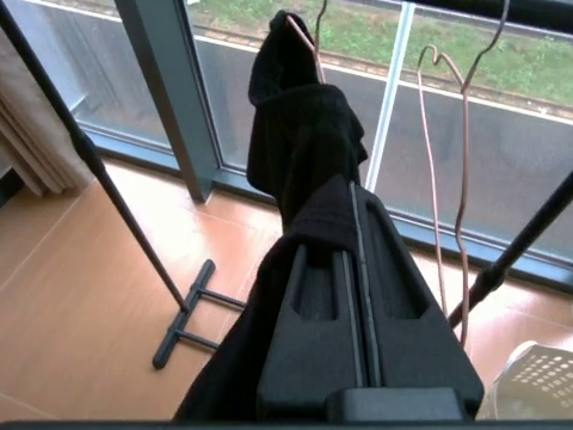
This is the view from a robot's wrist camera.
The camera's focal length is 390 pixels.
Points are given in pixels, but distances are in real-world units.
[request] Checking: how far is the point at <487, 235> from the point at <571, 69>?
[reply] Best guess: 0.73m.
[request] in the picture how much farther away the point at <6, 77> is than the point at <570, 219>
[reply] 0.20m behind.
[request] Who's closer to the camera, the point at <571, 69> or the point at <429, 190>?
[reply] The point at <571, 69>, by the look of it.
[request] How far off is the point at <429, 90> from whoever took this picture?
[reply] Looks like 1.07m.
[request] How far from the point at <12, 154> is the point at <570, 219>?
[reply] 2.11m
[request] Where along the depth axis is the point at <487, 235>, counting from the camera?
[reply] Its depth is about 1.45m.
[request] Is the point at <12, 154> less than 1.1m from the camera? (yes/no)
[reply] No.
